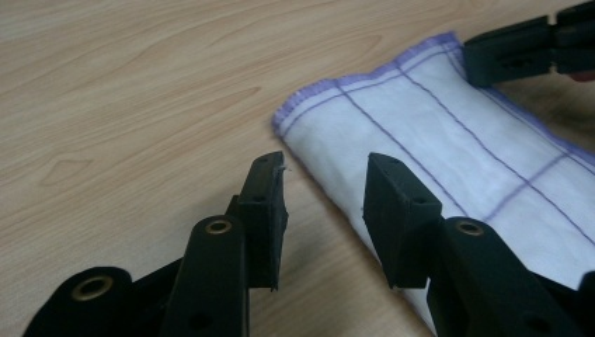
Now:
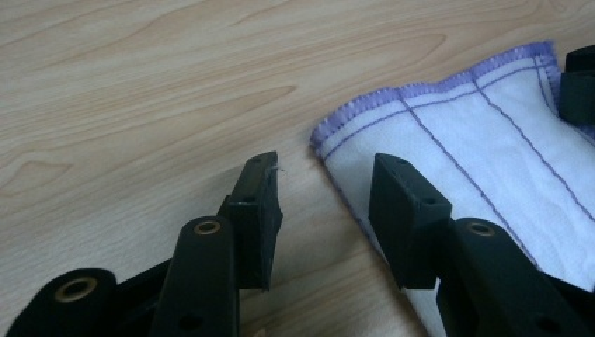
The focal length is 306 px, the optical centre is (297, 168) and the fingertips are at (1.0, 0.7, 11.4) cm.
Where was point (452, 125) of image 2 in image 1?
[379, 101]
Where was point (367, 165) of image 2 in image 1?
[314, 135]
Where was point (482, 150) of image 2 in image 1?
[403, 116]
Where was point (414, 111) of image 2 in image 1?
[349, 94]
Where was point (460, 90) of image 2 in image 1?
[388, 75]
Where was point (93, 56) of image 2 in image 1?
[100, 82]
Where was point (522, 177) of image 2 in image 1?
[437, 132]
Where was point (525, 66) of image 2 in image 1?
[437, 52]
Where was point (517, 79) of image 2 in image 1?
[433, 61]
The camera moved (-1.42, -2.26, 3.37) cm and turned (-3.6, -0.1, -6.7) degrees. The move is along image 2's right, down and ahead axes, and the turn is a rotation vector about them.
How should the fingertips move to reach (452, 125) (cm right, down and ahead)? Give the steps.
Match in image 1: (379, 101)
Lens distortion: small
Without the rotation = (379, 101) rotated by (3.6, 0.1, 6.7) degrees = (389, 91)
Disparity in x = 389 − 452 = -63 px
Pixels from centre = 389 − 297 = 92 px
Depth = (focal length × move right − pixels from centre × move ahead) / disparity = (306 × (-1.42) − 92 × 3.37) / (-63) = (-434.52 − 310.04) / (-63) = -744.56 / (-63) = 11.8 cm
Right of the camera = (x − centre x) × depth / focal length = (452 − 297) × 11.8 / 306 = 6.0 cm
Down from the camera = (y − centre y) × depth / focal length = (125 − 168) × 11.8 / 306 = -1.7 cm
Offset = (right, down, depth) − fingertips = (6.0, -1.7, 11.8) − (1.0, 0.7, 11.4) = (5.0, -2.4, 0.4) cm
If I closed now, would that point be between the fingertips? no
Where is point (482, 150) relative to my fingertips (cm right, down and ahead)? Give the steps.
Match in image 1: (403, 116)
Lens distortion: small
Without the rotation = (403, 116) rotated by (3.6, 0.1, 6.7) degrees = (411, 109)
Disparity in x = 411 − 482 = -71 px
Pixels from centre = 411 − 297 = 114 px
Depth = (focal length × move right − pixels from centre × move ahead) / disparity = (306 × (-1.42) − 114 × 3.37) / (-71) = (-434.52 − 384.18) / (-71) = -818.7 / (-71) = 11.5 cm
Right of the camera = (x − centre x) × depth / focal length = (482 − 297) × 11.5 / 306 = 7.0 cm
Down from the camera = (y − centre y) × depth / focal length = (150 − 168) × 11.5 / 306 = -0.7 cm
Offset = (right, down, depth) − fingertips = (7.0, -0.7, 11.5) − (1.0, 0.7, 11.4) = (6.0, -1.4, 0.1) cm
If I closed now, would that point be between the fingertips? no
